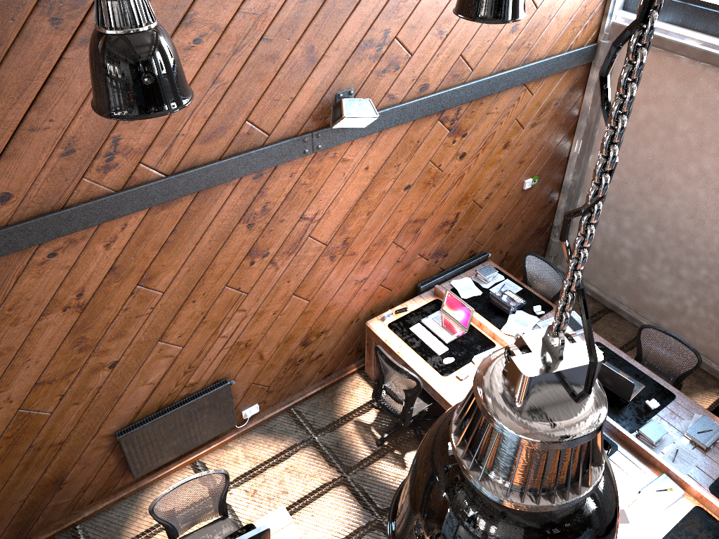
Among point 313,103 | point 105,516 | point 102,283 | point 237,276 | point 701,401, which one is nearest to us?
point 102,283

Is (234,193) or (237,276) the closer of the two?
(234,193)

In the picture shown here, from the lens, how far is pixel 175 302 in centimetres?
476

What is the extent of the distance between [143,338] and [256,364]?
4.01 ft

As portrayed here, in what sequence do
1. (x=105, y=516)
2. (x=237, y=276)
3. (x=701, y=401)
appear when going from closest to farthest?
(x=237, y=276) → (x=105, y=516) → (x=701, y=401)

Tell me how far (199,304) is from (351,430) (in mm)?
2088

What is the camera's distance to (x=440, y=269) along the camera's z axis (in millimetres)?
6686

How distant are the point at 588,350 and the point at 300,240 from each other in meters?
4.46

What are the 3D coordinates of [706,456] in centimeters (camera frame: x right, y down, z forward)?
(277, 150, 498)

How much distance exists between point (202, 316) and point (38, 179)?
1.72m

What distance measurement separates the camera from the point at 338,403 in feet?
20.7

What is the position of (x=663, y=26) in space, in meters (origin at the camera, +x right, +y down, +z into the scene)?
(2.84, -2.27, 5.81)

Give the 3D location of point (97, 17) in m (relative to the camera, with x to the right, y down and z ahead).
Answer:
(-1.06, -1.02, 2.51)

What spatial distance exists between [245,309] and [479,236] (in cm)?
286

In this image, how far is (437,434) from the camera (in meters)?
1.11

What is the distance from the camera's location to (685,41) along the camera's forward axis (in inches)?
221

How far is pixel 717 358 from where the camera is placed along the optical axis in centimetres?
656

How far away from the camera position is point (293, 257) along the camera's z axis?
5275 mm

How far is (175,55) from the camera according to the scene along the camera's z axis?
268cm

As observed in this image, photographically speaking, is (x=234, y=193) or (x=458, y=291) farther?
(x=458, y=291)

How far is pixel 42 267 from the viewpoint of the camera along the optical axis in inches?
156

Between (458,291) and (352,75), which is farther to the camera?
(458,291)

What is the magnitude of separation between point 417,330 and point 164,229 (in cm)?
271
